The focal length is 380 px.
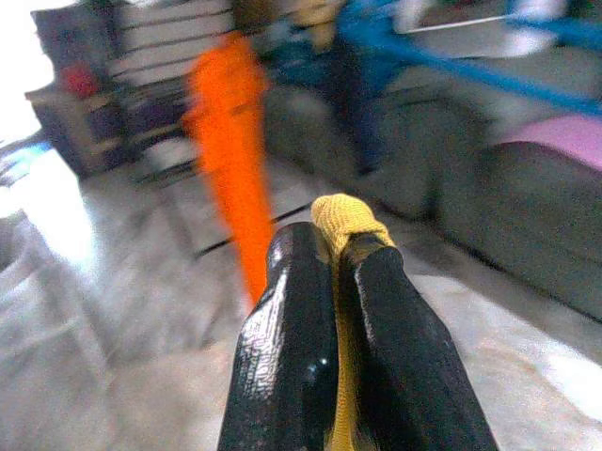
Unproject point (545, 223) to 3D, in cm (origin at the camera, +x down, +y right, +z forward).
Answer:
(-0.8, 56.9, 88.6)

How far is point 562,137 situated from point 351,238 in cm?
105.0

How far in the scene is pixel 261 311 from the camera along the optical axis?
0.215ft

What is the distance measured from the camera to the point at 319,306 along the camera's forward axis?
64 mm

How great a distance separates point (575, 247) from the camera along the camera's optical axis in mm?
859

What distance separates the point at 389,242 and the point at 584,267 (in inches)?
39.20

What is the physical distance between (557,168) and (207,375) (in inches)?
37.34

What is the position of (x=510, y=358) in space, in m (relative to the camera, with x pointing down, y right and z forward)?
(0.321, 0.502, 0.915)

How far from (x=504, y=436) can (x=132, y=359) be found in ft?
2.885

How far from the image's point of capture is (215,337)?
1.002m

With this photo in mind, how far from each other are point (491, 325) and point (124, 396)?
0.929 meters

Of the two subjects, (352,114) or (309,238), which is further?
(352,114)

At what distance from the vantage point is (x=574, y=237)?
853mm

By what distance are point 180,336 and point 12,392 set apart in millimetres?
387

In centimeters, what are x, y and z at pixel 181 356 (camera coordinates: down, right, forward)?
(33.1, -31.2, 95.8)

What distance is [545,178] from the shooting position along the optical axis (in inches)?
34.03

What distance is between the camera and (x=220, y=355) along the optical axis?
95.9 cm

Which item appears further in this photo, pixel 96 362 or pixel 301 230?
pixel 96 362

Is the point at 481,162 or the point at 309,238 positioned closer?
the point at 309,238

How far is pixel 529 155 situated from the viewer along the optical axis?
875 mm

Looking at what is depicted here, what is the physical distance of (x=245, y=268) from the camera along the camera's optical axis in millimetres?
887
